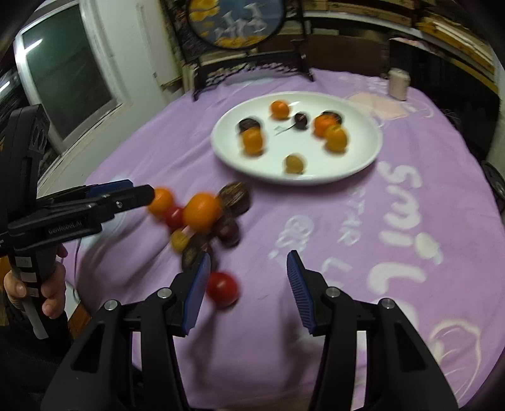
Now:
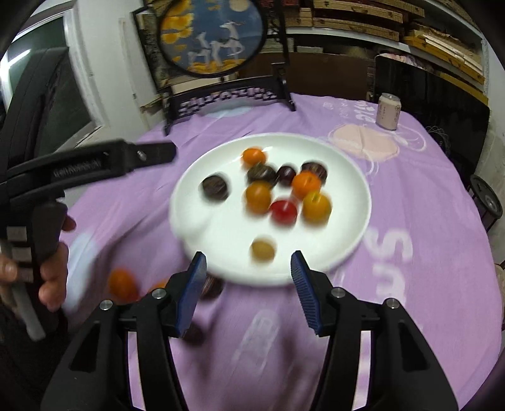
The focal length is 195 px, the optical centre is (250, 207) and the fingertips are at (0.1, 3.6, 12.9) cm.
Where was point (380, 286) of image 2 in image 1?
[395, 202]
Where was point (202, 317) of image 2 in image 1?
[240, 224]
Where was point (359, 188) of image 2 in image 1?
[371, 130]
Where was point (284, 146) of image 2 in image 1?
[306, 101]
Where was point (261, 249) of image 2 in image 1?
[293, 161]
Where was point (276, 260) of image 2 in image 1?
[305, 174]
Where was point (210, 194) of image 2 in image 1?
[246, 131]
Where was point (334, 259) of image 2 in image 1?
[350, 170]
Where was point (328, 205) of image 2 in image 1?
[345, 136]
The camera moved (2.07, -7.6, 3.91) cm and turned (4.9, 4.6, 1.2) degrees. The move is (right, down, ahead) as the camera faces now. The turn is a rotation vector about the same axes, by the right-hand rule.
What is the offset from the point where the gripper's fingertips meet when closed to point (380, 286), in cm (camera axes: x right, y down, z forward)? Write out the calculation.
In image 1: (395, 202)
Lens distortion: too large to triangulate
Depth: about 15.8 cm
Right of the camera: about 13.7 cm
Down from the camera: about 8.4 cm
Offset = (right, down, depth) - fingertips = (13.7, 8.4, 15.8) - (0.1, 3.6, 12.9) = (13.6, 4.8, 2.9) cm
Between the fingers? no
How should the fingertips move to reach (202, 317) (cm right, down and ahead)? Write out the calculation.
In image 1: (240, 224)
Lens distortion: too large to triangulate
Depth: about 16.7 cm
Right of the camera: about -4.7 cm
Down from the camera: about 11.0 cm
Offset = (right, down, depth) - fingertips = (-4.7, 11.0, 16.7) - (0.1, 3.6, 12.9) = (-4.8, 7.4, 3.8) cm
Between the fingers? no
